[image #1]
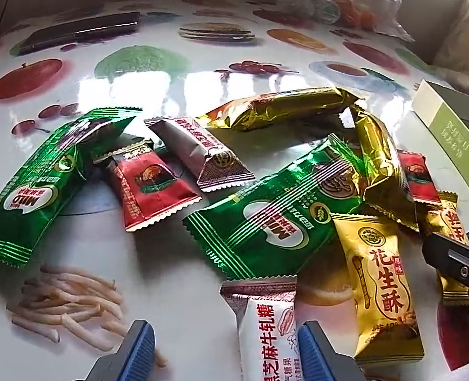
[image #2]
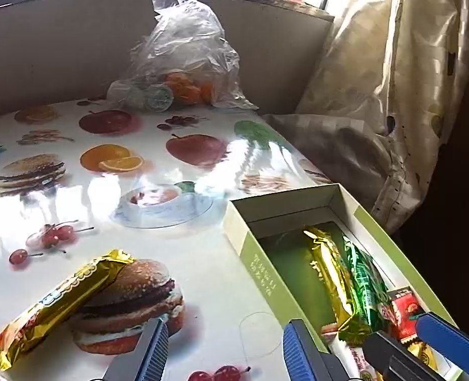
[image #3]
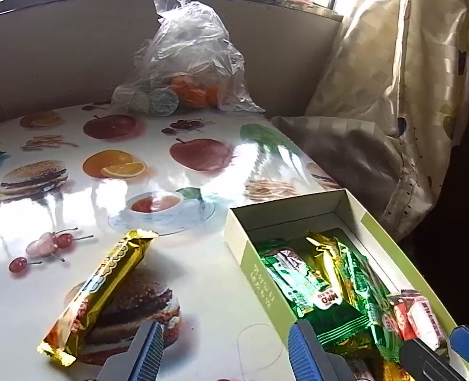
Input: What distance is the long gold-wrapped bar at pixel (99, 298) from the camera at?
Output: about 20.3cm
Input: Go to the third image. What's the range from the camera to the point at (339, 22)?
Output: about 68.2cm
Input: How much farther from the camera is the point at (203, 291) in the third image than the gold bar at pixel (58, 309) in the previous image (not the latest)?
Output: 6.1cm
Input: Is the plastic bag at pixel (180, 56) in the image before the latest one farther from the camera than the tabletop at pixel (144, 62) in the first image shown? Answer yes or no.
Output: yes
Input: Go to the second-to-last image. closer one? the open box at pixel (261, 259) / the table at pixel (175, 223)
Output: the open box
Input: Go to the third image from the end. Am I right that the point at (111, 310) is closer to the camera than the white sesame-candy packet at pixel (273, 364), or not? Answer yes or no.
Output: no
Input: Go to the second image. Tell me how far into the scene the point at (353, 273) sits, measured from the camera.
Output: about 25.2cm
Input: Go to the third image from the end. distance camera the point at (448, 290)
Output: about 13.6cm
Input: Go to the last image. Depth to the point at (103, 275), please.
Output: about 21.3cm
